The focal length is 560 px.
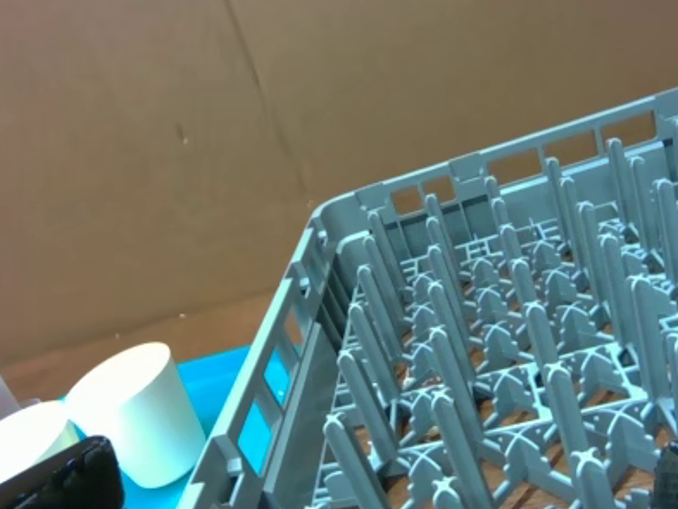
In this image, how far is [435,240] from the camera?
510 mm

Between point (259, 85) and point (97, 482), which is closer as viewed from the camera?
point (97, 482)

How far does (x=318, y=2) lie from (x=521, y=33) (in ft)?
0.644

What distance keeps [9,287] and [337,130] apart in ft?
1.551

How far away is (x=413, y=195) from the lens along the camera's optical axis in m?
0.541

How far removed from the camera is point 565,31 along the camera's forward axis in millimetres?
516

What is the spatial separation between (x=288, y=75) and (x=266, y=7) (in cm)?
6.5

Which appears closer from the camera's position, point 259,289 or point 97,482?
point 97,482

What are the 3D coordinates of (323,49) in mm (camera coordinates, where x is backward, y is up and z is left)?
(-556, 202, 14)

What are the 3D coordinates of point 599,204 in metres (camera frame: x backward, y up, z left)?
(-0.494, 0.046, -0.239)

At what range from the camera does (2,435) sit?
501 millimetres

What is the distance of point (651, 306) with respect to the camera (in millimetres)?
273

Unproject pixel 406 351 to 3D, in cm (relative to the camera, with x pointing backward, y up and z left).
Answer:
(-43.4, -7.6, -5.3)

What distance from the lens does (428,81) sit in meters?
0.556

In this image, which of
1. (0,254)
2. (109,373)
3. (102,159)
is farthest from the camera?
(0,254)

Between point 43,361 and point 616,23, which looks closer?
point 616,23

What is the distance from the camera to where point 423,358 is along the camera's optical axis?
1.297ft

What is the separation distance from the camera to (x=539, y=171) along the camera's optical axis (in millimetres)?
522

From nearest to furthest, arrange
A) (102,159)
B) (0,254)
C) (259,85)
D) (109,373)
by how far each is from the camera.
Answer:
1. (109,373)
2. (259,85)
3. (102,159)
4. (0,254)

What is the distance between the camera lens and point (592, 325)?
0.360 m

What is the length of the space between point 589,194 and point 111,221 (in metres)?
0.526

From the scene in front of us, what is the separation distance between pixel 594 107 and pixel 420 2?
20.1cm

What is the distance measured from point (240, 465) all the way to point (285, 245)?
1.314 feet
